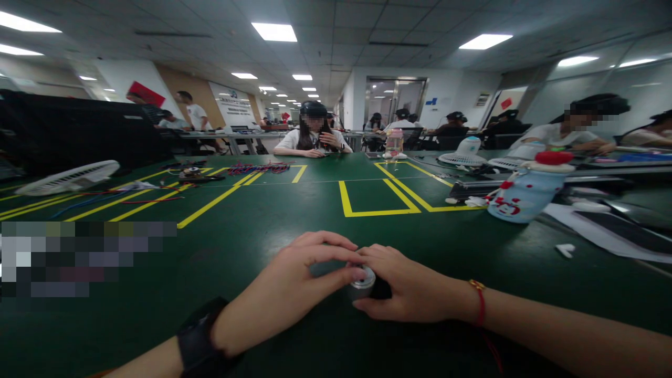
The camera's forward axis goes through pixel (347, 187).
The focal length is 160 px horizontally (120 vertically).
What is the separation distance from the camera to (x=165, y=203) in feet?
1.55

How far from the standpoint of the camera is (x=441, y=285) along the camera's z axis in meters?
0.18

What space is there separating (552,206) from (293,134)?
139.1cm

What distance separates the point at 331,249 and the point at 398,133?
81.9cm

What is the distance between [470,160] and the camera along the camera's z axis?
2.736 ft

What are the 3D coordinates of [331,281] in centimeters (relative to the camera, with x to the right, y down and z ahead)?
(-1.5, 11.8, 15.3)

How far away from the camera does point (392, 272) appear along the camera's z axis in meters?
0.19

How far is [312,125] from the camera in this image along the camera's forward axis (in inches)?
46.98

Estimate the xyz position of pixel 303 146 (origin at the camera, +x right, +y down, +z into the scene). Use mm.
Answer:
(-331, -407, 1204)

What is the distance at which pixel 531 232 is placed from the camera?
1.088 ft

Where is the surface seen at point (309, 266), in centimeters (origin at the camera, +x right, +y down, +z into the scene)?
(-3.7, 9.9, 15.4)

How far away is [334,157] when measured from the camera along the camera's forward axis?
109.5cm

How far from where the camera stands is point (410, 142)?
2.53 m

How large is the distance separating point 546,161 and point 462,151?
1.984ft

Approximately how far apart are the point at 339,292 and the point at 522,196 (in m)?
0.41

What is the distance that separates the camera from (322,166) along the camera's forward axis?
1.03 meters
